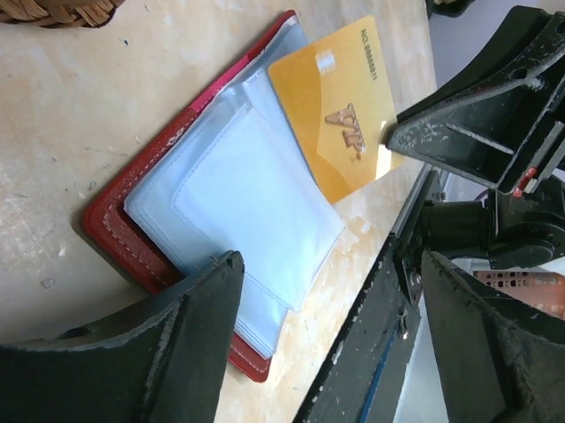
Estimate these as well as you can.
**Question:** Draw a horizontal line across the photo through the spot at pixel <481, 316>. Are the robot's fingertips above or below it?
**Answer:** above

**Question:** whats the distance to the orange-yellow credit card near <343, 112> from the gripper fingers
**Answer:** approximately 0.079m

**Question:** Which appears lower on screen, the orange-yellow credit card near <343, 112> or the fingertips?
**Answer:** the fingertips

